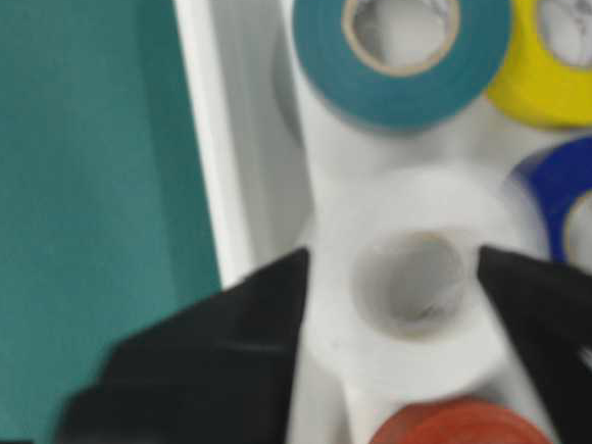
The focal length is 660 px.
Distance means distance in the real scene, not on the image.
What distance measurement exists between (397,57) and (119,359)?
191mm

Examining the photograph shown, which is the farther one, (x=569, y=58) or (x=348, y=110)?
(x=569, y=58)

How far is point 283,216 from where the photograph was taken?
23.5 cm

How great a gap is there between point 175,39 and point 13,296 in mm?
103

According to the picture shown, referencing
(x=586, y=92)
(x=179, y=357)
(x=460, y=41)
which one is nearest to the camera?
(x=179, y=357)

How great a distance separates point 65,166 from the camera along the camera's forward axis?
222mm

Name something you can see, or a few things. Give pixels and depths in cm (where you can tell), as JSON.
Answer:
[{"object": "white case", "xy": [232, 139]}, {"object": "red roll", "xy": [455, 429], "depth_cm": 22.4}, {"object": "teal roll", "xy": [399, 46], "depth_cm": 24.8}, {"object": "white tape roll", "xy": [414, 291], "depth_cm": 23.6}]

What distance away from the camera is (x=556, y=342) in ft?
0.481

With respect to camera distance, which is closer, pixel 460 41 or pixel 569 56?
pixel 460 41

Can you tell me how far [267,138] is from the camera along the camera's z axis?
236 millimetres

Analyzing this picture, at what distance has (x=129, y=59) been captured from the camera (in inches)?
9.00

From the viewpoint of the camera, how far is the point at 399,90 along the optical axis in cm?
21.8

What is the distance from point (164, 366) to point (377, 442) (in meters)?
0.162

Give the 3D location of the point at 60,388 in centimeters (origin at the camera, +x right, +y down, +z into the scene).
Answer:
(-7.8, 5.5, 21.8)

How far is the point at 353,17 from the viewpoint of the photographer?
0.728 ft

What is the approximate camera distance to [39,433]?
0.707 feet

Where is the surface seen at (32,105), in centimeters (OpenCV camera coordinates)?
(-8.8, -3.9, 22.1)

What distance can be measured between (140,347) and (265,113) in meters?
0.159
